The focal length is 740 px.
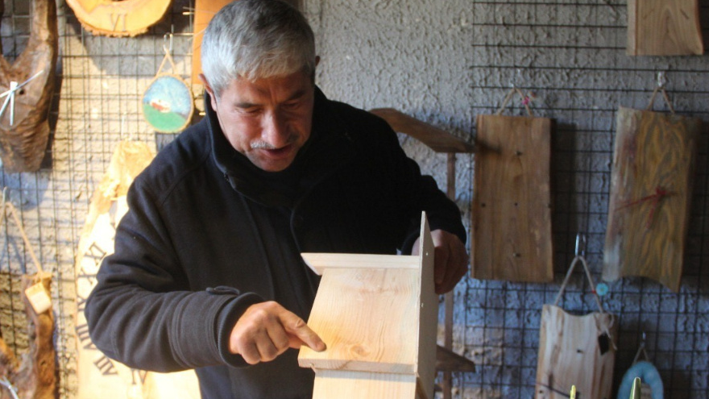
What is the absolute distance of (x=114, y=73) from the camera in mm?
2495

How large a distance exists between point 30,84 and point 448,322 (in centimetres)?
158

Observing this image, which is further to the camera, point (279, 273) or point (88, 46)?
point (88, 46)

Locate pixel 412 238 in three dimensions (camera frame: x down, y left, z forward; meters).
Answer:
(0.08, -0.12, 1.56)

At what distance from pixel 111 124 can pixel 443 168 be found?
1.14 meters

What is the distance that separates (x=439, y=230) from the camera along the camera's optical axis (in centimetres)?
141

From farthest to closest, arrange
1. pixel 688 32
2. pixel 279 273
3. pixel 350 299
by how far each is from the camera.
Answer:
pixel 688 32, pixel 279 273, pixel 350 299

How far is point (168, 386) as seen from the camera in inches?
97.5

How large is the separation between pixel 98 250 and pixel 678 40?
1.99 m

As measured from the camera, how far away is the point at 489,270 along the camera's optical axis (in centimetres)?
243

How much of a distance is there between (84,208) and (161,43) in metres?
0.64

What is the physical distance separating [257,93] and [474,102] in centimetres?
130

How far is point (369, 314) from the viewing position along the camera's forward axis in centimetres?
110

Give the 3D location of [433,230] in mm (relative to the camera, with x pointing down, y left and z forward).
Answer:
(62, -159, 1482)

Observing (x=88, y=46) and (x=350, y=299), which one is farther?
(x=88, y=46)

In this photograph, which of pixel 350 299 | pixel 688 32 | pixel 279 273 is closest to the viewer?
pixel 350 299

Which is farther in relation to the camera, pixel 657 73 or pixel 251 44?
pixel 657 73

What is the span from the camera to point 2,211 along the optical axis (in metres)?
2.56

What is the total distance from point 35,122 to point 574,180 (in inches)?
70.9

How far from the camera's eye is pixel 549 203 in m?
2.39

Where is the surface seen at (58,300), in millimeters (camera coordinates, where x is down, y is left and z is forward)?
(362, 1066, 2601)

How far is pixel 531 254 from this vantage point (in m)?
2.41

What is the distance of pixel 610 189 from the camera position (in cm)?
243
